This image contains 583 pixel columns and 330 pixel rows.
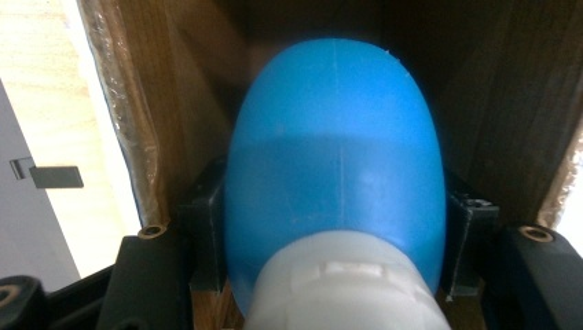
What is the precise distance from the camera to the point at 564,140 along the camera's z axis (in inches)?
2.69

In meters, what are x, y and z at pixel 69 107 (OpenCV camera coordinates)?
(-0.189, -0.049, 0.251)

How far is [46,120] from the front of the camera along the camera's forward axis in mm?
257

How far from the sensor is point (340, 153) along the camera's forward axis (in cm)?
7.4

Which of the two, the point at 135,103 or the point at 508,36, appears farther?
the point at 508,36

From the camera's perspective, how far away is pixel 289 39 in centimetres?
20.9

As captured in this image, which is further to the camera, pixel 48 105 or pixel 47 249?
pixel 47 249

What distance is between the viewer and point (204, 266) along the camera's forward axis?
0.080m

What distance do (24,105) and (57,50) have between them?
0.062 meters

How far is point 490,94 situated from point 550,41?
0.078 feet

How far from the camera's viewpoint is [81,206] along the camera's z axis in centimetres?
29.2

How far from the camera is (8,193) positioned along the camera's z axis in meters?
0.319

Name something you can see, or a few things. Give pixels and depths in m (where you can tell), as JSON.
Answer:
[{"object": "white cap", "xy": [344, 285]}, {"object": "blue bottle", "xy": [333, 165], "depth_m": 0.073}]

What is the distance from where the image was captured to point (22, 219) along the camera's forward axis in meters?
0.336

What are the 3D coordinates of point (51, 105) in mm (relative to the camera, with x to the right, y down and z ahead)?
(-204, -51, 251)

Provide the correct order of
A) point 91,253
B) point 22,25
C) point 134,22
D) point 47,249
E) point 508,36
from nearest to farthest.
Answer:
point 134,22 → point 508,36 → point 22,25 → point 91,253 → point 47,249

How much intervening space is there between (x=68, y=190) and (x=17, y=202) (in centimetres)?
9.7

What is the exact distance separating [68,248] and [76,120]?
7.04 inches
